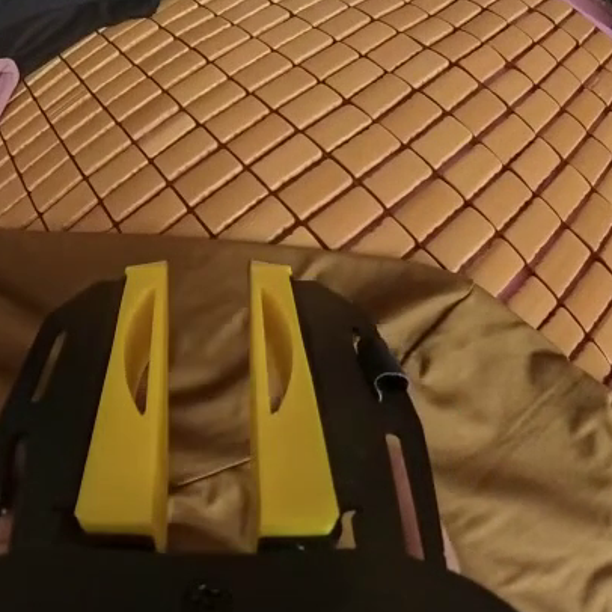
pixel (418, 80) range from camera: 23.9 centimeters
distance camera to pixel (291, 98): 23.7 centimeters
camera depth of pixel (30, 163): 23.2 centimeters
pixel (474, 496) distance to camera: 17.3 centimeters
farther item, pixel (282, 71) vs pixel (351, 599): pixel (282, 71)
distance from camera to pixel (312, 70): 24.4 centimeters
